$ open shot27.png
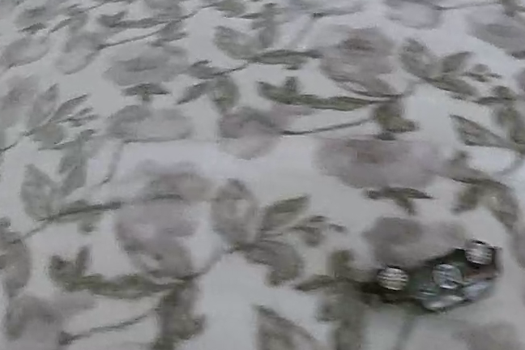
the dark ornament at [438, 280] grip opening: 2.7 cm
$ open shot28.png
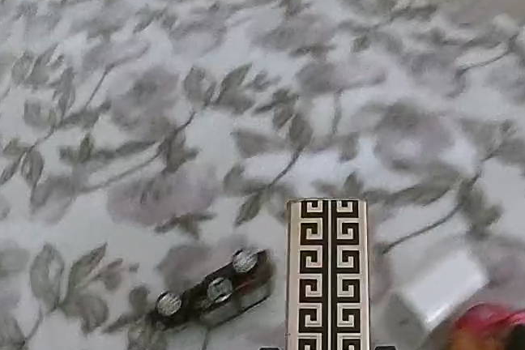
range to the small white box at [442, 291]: 23.0 cm
